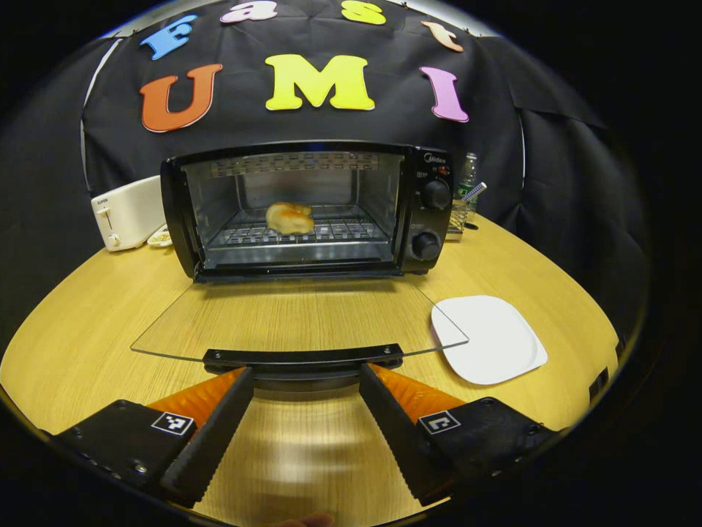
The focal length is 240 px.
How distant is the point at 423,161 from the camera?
8.31 inches

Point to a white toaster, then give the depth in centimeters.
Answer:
(128, 212), 29.6 centimeters

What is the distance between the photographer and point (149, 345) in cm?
15.5

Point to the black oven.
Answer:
(312, 208)

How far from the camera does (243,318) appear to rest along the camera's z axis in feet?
0.70

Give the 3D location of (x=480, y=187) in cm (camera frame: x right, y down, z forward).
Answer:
(23.0, -14.5, 33.9)

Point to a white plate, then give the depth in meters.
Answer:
(491, 337), 0.198 meters

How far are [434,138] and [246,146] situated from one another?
65.4 cm

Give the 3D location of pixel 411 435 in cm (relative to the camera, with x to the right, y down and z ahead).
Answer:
(2.8, 7.4, 6.4)

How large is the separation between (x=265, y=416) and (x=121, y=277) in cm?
35.8

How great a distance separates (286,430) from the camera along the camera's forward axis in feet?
0.39

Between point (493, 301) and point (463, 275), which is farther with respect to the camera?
point (463, 275)

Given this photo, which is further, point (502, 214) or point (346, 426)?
point (502, 214)

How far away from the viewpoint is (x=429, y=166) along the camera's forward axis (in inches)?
8.47

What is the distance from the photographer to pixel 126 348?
0.14 meters

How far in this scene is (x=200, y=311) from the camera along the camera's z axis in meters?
0.21

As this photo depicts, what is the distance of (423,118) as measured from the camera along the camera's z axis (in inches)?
22.33

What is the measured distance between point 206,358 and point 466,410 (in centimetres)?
16.0

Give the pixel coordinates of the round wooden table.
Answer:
[86, 330]

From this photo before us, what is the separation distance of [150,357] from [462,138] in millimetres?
955

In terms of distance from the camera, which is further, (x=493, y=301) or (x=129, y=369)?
(x=493, y=301)
